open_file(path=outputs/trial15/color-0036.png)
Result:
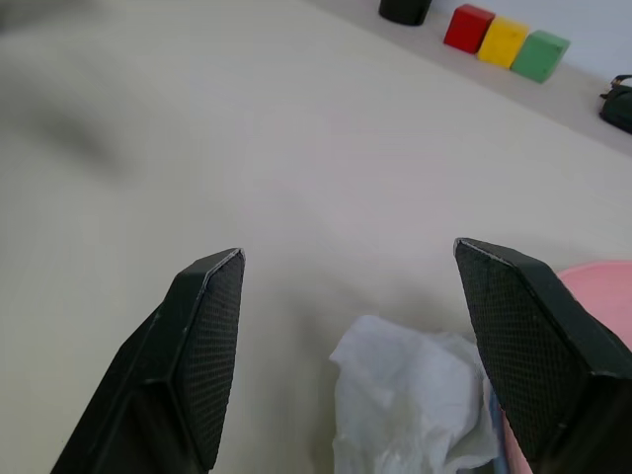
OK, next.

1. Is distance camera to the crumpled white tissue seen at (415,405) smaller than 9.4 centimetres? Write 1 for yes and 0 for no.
0
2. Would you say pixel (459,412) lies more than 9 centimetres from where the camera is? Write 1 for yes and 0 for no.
1
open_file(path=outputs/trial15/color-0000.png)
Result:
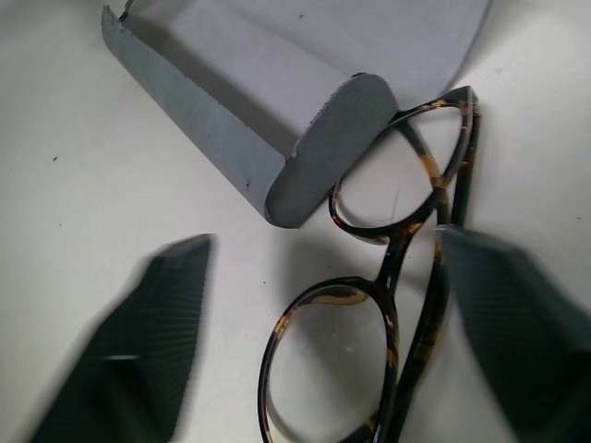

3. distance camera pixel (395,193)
12.9 centimetres.
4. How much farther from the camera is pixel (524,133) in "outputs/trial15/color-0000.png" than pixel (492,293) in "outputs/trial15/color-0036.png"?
4.0 centimetres.
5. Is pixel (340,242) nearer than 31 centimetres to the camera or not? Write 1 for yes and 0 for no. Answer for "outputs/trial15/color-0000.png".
1
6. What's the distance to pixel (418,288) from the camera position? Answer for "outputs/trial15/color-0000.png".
11.2 centimetres.
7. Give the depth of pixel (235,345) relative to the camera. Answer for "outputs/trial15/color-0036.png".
9.0 centimetres.
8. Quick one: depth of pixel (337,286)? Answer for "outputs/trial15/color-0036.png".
18.1 centimetres.
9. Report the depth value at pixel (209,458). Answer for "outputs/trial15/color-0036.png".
6.9 centimetres.
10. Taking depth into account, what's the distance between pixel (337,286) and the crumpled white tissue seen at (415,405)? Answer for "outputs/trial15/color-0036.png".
6.9 centimetres.
